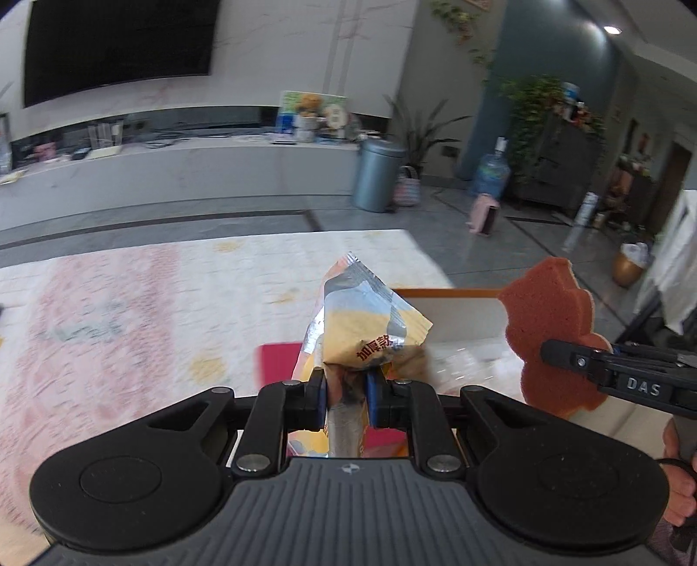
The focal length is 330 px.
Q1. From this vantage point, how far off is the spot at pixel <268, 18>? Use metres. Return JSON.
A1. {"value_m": 1.262}

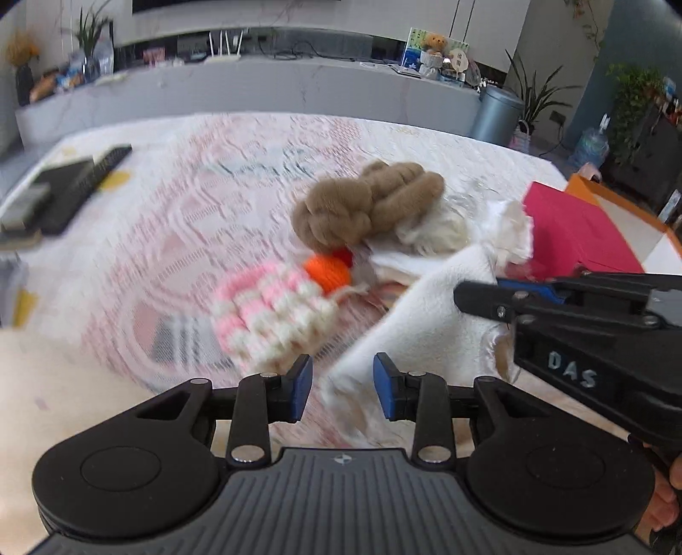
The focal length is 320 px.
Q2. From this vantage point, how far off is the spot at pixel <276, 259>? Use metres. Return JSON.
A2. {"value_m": 0.301}

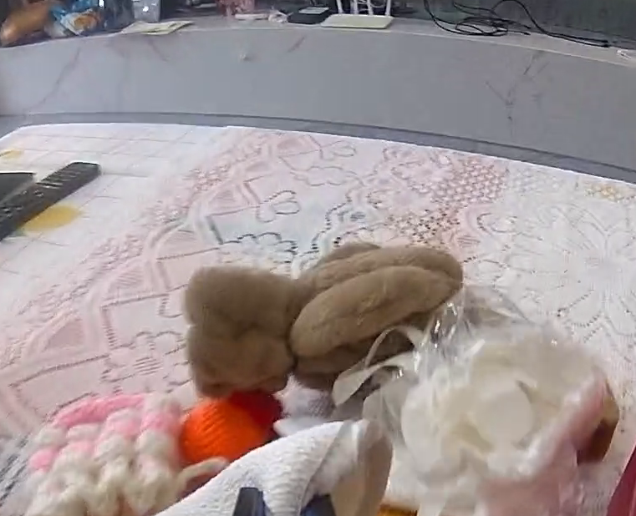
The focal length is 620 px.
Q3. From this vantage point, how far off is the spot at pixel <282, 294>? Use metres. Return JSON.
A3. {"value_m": 0.257}

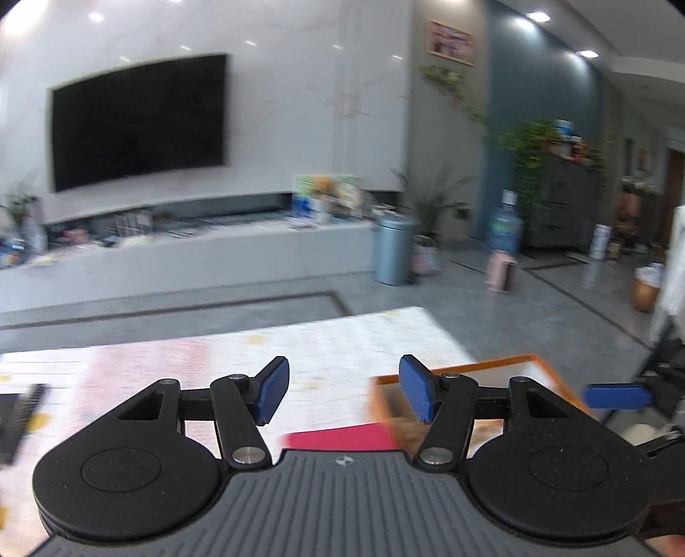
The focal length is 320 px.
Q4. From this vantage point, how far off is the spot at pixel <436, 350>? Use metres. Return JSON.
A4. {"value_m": 0.660}

